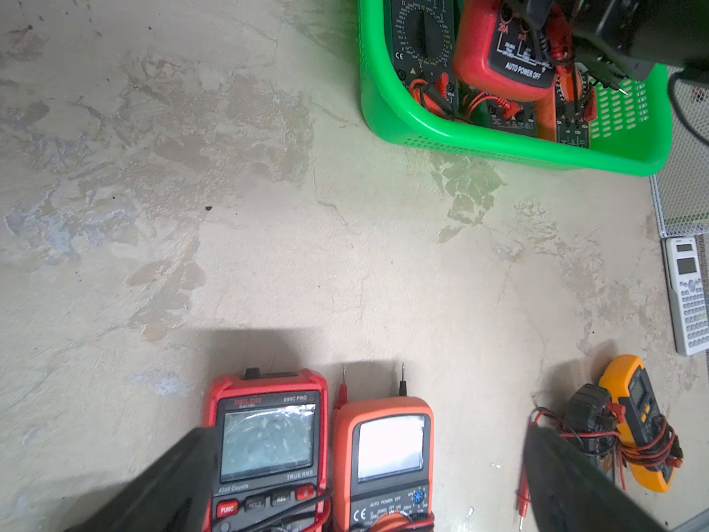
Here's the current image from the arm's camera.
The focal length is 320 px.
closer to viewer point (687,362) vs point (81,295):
Point (81,295)
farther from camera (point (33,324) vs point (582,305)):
Point (582,305)
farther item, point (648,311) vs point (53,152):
Point (648,311)
